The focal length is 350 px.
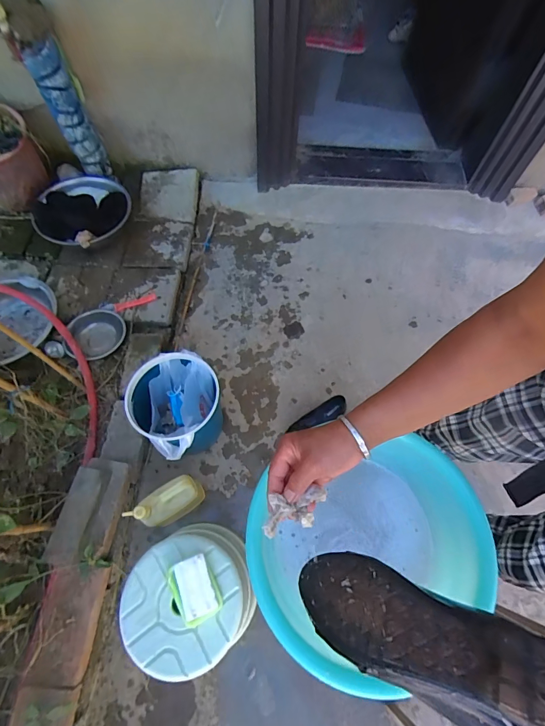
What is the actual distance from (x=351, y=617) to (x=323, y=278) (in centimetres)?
123.8

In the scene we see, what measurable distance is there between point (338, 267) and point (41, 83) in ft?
3.838

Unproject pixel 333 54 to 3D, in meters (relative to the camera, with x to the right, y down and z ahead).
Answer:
(0.351, -1.772, 2.032)

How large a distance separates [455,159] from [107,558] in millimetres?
2005

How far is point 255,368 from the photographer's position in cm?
123.0

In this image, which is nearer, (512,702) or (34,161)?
(512,702)

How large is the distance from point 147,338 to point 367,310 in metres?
0.800

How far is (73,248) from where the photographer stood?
1.376m

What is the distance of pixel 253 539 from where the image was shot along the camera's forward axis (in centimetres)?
53.2

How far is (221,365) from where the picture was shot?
4.039 ft

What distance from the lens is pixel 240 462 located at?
1091mm

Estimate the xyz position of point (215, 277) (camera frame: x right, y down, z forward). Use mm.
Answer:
(-224, -339, 1402)

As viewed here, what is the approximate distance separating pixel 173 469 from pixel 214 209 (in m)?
1.087

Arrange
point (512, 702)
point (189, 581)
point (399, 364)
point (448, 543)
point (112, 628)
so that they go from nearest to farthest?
point (512, 702)
point (448, 543)
point (189, 581)
point (112, 628)
point (399, 364)

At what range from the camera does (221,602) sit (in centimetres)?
70.5

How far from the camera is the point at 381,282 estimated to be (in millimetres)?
1385

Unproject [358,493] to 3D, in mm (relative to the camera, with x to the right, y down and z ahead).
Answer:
(152, 231, 625)

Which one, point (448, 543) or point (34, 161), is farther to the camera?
point (34, 161)

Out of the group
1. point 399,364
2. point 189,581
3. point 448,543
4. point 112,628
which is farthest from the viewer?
point 399,364

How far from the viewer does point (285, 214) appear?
5.019 ft

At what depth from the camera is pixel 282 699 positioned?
2.757ft

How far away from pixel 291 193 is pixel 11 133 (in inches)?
41.64

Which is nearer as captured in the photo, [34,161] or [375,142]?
[34,161]
